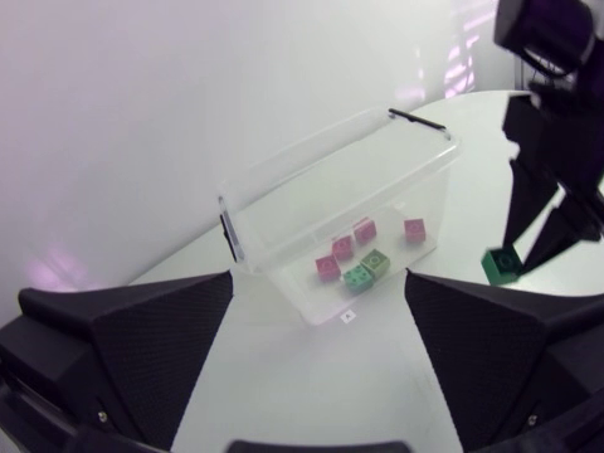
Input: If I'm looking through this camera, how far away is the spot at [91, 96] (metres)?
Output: around 0.376 metres
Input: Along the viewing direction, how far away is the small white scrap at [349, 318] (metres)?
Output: around 0.371 metres
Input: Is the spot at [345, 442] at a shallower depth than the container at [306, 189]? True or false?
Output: true
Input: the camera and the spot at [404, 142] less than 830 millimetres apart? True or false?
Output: true
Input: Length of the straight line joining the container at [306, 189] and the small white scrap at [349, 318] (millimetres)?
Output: around 202 millimetres
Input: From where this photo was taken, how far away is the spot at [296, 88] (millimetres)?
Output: around 585 millimetres
